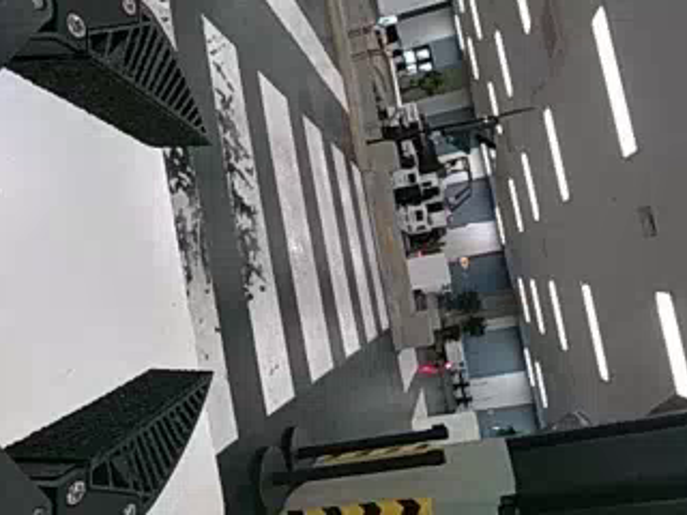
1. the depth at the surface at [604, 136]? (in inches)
168.5 in.
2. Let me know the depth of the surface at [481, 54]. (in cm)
1069.8 cm.
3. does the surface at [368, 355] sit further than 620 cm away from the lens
No.
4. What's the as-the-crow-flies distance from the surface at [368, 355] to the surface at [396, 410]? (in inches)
52.3 in.
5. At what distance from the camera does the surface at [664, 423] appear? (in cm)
134.6 cm.
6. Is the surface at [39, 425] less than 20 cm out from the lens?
No.
